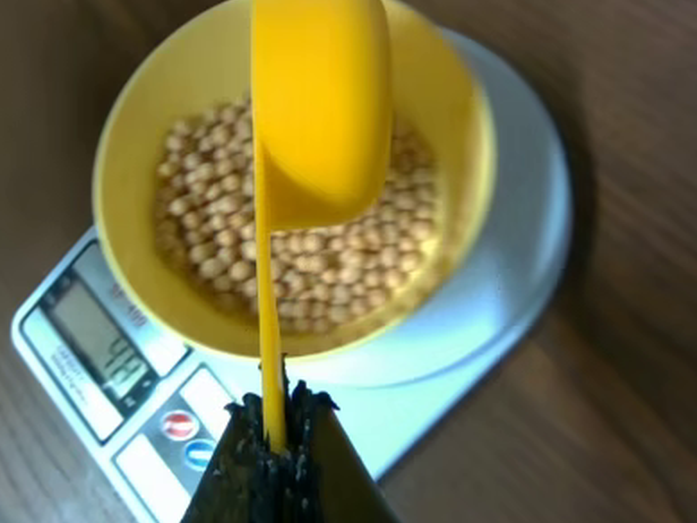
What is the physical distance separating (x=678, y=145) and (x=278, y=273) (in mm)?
165

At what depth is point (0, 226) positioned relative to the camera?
267mm

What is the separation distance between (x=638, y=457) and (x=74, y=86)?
0.29 metres

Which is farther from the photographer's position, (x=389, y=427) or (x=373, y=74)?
(x=389, y=427)

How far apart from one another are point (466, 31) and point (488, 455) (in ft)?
0.58

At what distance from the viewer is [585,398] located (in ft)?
0.74

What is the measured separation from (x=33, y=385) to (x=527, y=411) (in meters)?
0.21

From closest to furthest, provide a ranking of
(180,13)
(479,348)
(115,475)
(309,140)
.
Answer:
(309,140)
(479,348)
(115,475)
(180,13)

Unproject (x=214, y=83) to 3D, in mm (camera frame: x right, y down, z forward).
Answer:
(-48, -63, 200)

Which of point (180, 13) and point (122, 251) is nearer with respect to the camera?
point (122, 251)

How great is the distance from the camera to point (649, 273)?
0.767ft

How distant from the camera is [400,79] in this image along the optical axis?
191 mm

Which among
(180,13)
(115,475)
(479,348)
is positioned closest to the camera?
(479,348)

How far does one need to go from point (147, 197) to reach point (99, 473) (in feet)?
0.41

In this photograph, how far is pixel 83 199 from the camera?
0.27m

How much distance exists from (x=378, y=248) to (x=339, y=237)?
0.045ft

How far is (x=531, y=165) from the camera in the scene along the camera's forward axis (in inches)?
8.12

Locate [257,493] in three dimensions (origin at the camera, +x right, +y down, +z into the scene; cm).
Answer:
(-1.1, 2.8, 6.9)

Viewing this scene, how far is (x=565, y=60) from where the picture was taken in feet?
0.84

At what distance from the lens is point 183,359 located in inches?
8.80

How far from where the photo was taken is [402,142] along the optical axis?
0.20 metres

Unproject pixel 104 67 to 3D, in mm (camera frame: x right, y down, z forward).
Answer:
(-125, -100, 282)
